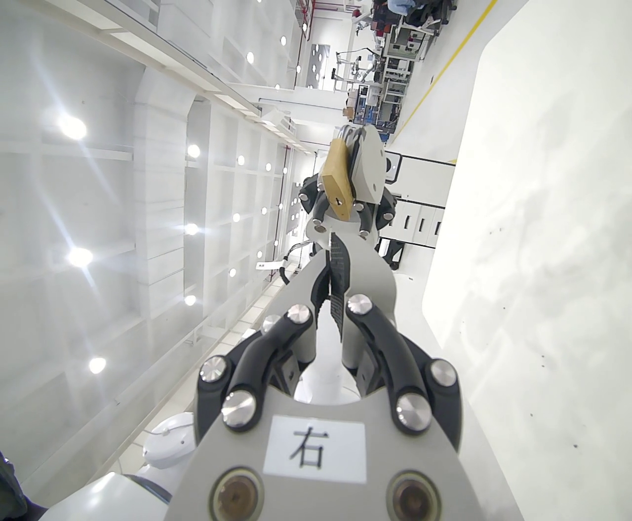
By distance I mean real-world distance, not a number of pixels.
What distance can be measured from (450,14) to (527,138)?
395.6 centimetres

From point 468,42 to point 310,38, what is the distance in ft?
15.412

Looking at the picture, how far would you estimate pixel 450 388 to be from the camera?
0.066 m

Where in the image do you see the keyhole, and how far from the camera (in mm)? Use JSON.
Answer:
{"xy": [337, 201], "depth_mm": 166}

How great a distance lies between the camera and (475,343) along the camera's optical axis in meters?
0.352

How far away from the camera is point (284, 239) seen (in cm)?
630.7

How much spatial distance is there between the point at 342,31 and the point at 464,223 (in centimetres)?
675.2

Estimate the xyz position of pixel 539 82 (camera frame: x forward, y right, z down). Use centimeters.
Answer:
(27.4, 27.7, -21.1)

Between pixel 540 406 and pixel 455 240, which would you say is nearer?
pixel 540 406

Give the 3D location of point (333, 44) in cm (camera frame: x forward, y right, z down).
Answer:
(525.7, 32.2, -473.7)

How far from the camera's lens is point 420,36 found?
346.8 centimetres

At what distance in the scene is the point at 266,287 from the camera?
20.328 ft

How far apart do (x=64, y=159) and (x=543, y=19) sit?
340.0 cm

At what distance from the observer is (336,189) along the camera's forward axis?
15.5cm

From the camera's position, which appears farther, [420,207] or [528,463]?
[420,207]

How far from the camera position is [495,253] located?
334 mm

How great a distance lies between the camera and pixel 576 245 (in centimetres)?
20.7

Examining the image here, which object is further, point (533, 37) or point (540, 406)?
point (533, 37)
